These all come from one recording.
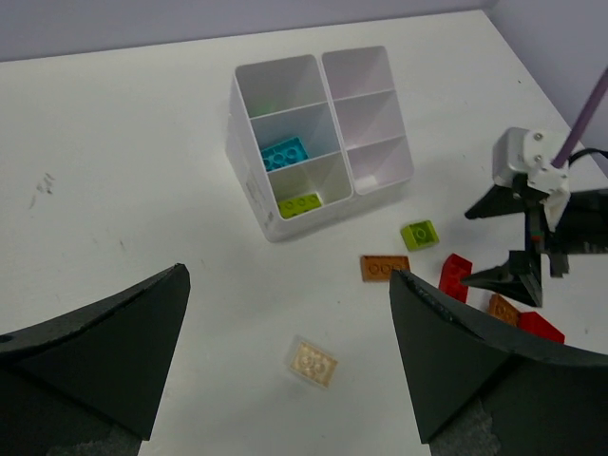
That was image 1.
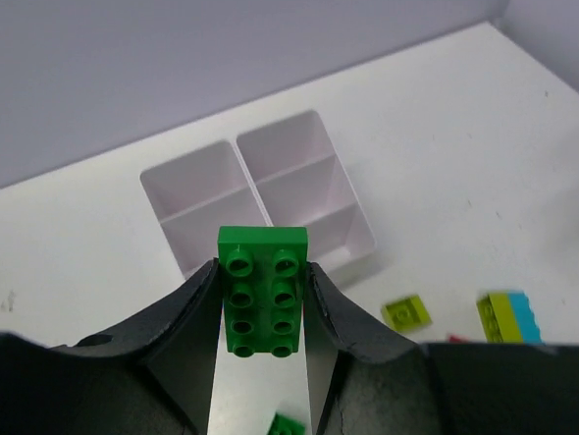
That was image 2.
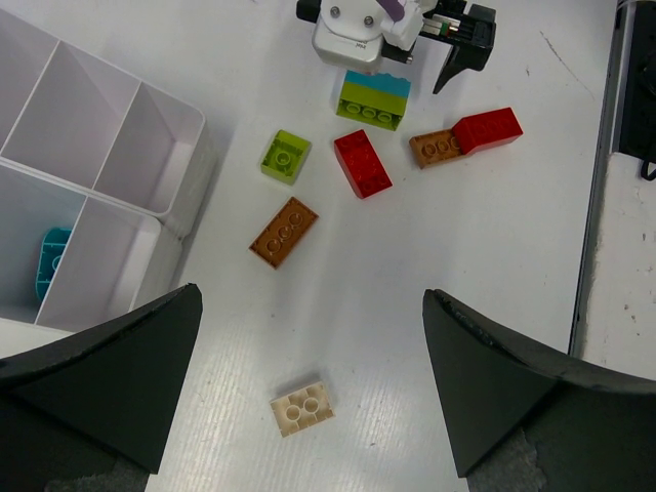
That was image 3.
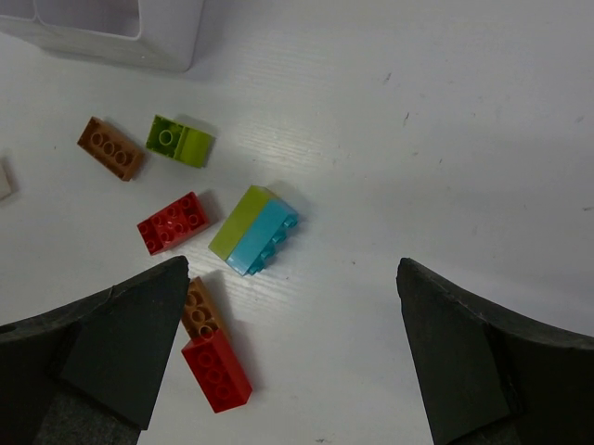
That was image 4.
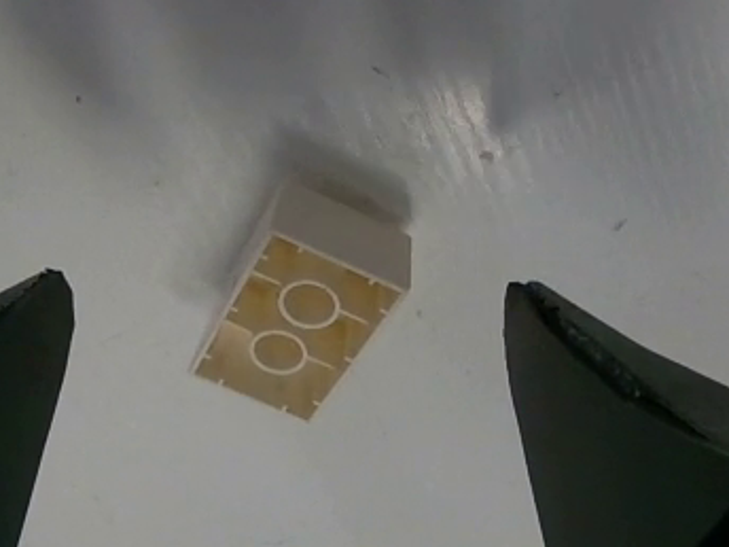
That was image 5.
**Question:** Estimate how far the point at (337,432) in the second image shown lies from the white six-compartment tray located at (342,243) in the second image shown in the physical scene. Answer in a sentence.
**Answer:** From the white six-compartment tray located at (342,243) in the second image shown to the point at (337,432) in the second image shown it is 40.1 centimeters.

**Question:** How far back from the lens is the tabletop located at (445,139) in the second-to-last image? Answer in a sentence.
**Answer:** The depth of the tabletop located at (445,139) in the second-to-last image is 28.2 centimeters.

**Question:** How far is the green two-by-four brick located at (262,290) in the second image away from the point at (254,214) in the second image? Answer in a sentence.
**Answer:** The green two-by-four brick located at (262,290) in the second image and the point at (254,214) in the second image are 26.4 centimeters apart.

